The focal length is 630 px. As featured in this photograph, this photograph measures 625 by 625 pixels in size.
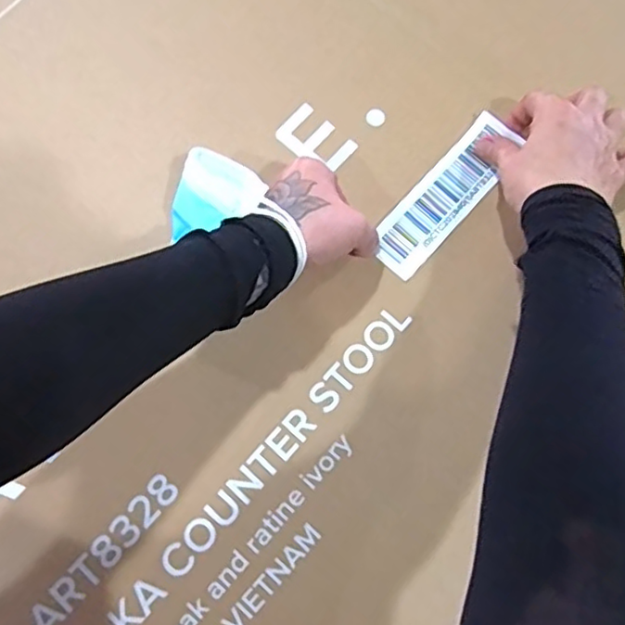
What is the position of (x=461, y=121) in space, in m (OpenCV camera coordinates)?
(0.121, -0.155, 0.515)

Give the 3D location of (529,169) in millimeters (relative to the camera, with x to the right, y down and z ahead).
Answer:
(146, -96, 426)

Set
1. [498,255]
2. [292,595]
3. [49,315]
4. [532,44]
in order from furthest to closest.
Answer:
1. [532,44]
2. [498,255]
3. [292,595]
4. [49,315]

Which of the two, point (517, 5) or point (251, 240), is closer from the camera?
point (251, 240)

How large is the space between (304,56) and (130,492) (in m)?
0.370

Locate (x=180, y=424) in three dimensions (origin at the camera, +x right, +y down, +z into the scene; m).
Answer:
(-0.095, 0.081, 0.456)

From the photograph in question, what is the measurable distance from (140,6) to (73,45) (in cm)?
6.4

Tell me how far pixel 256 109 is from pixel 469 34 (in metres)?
0.205

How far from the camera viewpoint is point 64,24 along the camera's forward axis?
51.9 cm

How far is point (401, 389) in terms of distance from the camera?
1.514 ft

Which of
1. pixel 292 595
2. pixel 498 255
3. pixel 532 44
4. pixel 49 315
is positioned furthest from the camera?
pixel 532 44

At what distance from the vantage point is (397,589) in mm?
426

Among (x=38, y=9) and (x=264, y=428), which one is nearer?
(x=264, y=428)

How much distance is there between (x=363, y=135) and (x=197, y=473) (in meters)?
0.292

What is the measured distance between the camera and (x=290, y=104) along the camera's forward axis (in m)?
0.513

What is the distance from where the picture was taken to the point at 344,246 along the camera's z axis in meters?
0.418

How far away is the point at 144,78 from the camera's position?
0.509m

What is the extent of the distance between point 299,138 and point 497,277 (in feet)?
0.629

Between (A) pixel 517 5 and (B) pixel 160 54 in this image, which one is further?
(A) pixel 517 5

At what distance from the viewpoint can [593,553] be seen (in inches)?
10.53

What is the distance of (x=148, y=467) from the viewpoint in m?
0.449

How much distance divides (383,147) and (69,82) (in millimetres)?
256

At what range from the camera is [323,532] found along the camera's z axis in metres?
0.440
